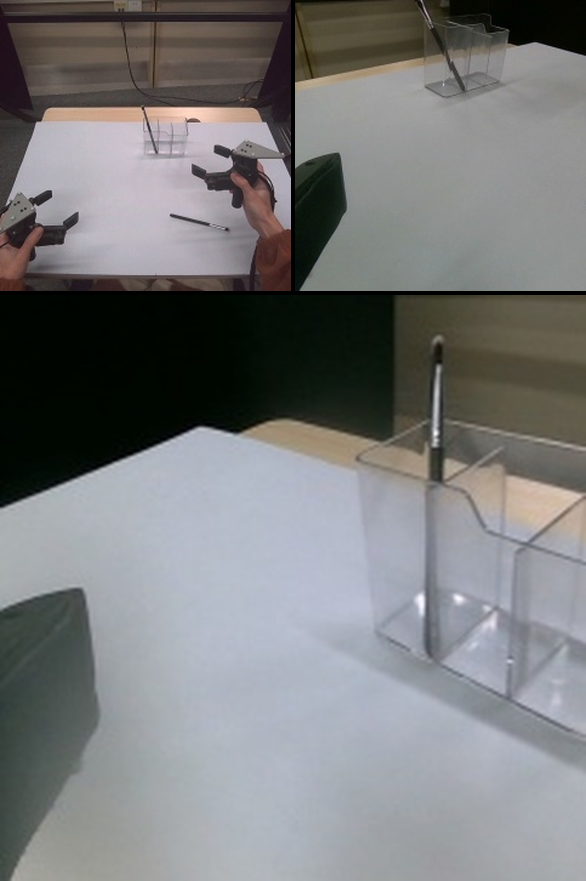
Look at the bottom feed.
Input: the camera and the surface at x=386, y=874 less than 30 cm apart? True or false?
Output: true
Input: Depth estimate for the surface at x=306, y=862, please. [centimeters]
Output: 23.1 cm, roughly.
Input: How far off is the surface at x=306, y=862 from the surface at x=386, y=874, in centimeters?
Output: Around 3.0 cm.
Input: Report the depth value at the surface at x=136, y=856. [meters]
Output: Close to 0.245 m.
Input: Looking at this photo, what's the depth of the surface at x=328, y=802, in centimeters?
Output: Its depth is about 25.0 cm.
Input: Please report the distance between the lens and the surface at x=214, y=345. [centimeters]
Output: It's roughly 102.0 cm from the lens.
